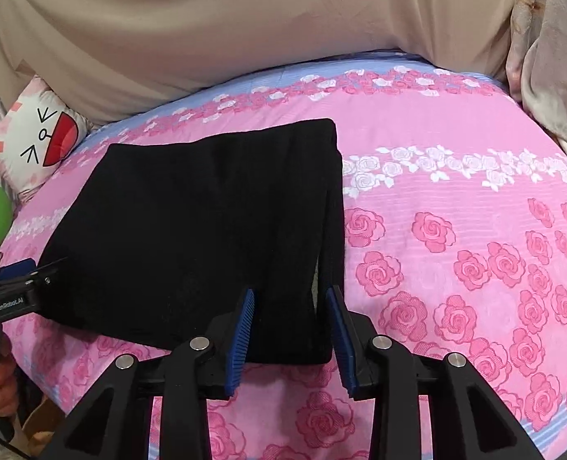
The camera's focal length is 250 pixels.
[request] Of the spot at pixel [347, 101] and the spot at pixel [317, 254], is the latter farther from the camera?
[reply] no
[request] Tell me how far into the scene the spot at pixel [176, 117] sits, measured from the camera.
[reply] approx. 480 millimeters
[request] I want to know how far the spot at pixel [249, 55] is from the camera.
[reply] approx. 446 millimeters
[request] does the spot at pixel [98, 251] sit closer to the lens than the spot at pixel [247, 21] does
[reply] yes
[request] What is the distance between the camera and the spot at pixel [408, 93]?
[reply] approx. 344 millimeters
